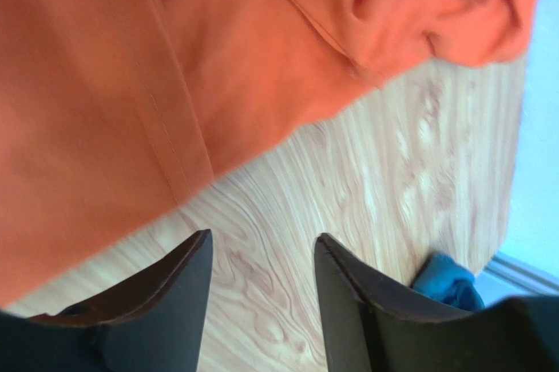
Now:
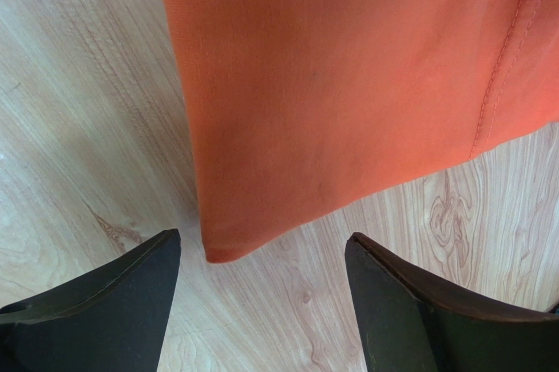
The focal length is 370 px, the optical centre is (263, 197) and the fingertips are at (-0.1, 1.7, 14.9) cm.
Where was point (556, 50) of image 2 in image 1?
[266, 44]
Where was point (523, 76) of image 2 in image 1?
[221, 88]
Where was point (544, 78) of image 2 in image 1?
[262, 81]
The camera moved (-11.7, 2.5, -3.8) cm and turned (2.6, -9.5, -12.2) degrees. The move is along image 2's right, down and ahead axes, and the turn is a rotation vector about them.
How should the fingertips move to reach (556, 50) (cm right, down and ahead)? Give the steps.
Same point in image 1: (266, 44)
Lens distortion: small
Corrected for the turn = (266, 44) rotated by (-2.6, 9.5, 12.2) degrees = (358, 71)
Disparity in x = 358 - 556 = -198 px
Pixels from centre = 358 - 263 = 95 px
Depth = (focal length · move right - pixels from centre · move ahead) / disparity = (370 · (-11.7) - 95 · (-3.8)) / (-198) = (-4329 - (-361)) / (-198) = -3968 / (-198) = 20.0 cm
Right of the camera ≈ 16.1 cm
Down from the camera ≈ -8.1 cm
Offset = (right, down, depth) - fingertips = (16.1, -8.1, 20.0) - (-0.1, 1.7, 14.9) = (16.2, -9.8, 5.1) cm
Between the fingers? no
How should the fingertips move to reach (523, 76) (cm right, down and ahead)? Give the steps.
Same point in image 1: (221, 88)
Lens distortion: small
Corrected for the turn = (221, 88) rotated by (-2.6, 9.5, 12.2) degrees = (304, 106)
Disparity in x = 304 - 523 = -219 px
Pixels from centre = 304 - 263 = 41 px
Depth = (focal length · move right - pixels from centre · move ahead) / disparity = (370 · (-11.7) - 41 · (-3.8)) / (-219) = (-4329 - (-155.8)) / (-219) = -4173.2 / (-219) = 19.1 cm
Right of the camera ≈ 13.6 cm
Down from the camera ≈ -6.3 cm
Offset = (right, down, depth) - fingertips = (13.6, -6.3, 19.1) - (-0.1, 1.7, 14.9) = (13.7, -8.0, 4.2) cm
Between the fingers? no
